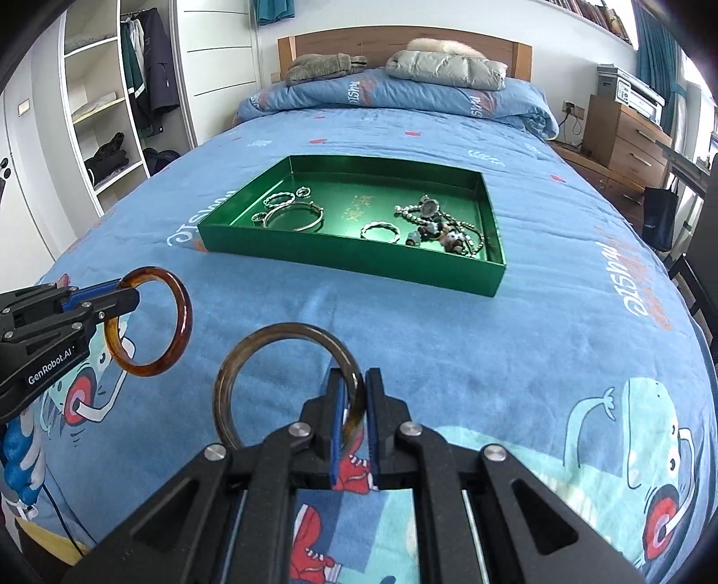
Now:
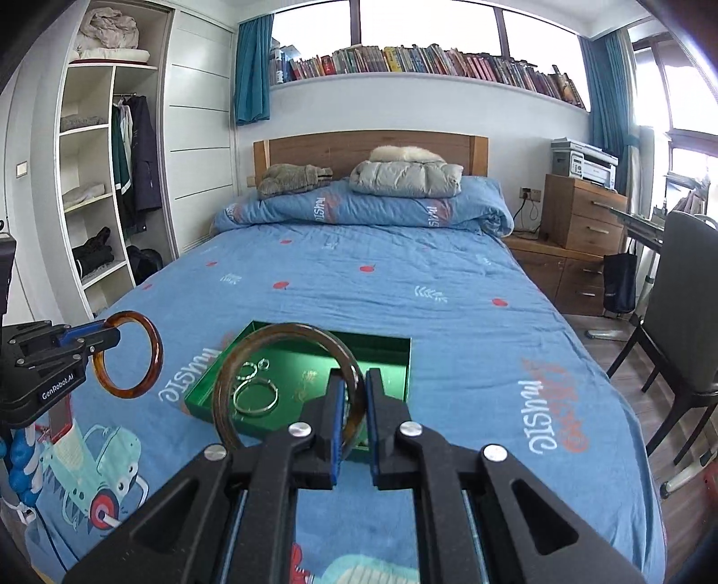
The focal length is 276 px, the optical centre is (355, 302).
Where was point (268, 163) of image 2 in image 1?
[294, 56]
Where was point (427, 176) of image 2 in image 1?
[470, 67]
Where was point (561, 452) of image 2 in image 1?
[652, 321]
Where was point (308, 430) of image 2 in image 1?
on the gripper
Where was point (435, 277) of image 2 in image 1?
[487, 148]
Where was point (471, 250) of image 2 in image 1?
[519, 139]
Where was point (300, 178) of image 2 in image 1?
[332, 64]
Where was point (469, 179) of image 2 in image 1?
[512, 80]
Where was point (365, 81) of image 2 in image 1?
out of view
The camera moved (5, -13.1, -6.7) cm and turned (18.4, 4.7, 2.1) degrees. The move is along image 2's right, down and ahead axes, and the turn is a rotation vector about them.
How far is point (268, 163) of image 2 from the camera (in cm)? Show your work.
Same point in image 1: (294, 56)
Lens distortion: too large to triangulate
Estimated depth ≈ 168.1 cm
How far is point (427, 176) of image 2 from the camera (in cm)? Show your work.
Same point in image 1: (470, 67)
Lens distortion: too large to triangulate
Estimated depth ≈ 116.8 cm
